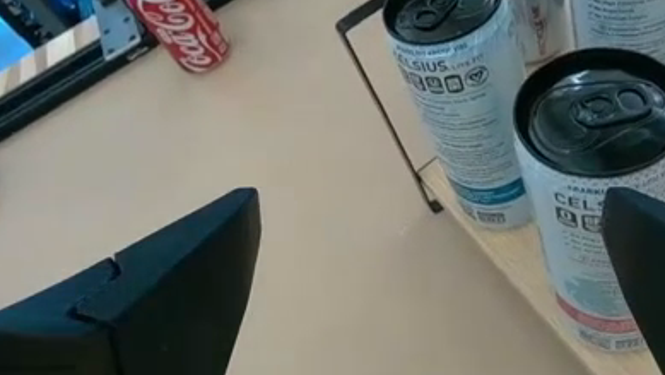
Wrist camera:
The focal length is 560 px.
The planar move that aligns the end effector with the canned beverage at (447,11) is 18 mm to the right and 17 mm up.
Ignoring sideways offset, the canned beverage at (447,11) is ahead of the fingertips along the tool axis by 145 mm.
